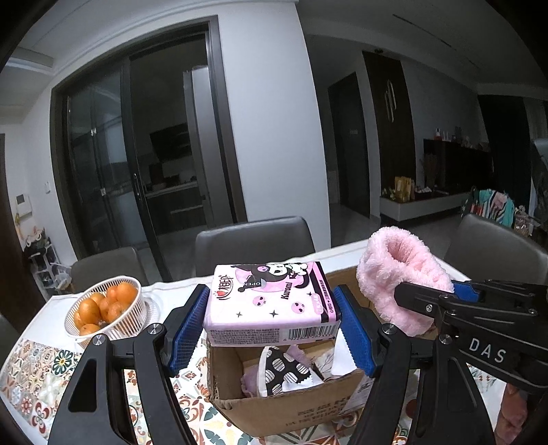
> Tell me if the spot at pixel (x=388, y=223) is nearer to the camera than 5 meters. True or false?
true
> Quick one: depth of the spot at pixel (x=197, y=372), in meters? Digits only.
0.291
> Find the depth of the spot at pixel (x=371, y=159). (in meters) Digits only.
2.396
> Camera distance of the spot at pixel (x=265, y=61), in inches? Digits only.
41.5
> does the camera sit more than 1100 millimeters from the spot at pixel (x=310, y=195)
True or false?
true
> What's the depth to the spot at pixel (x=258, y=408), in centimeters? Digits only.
12.8
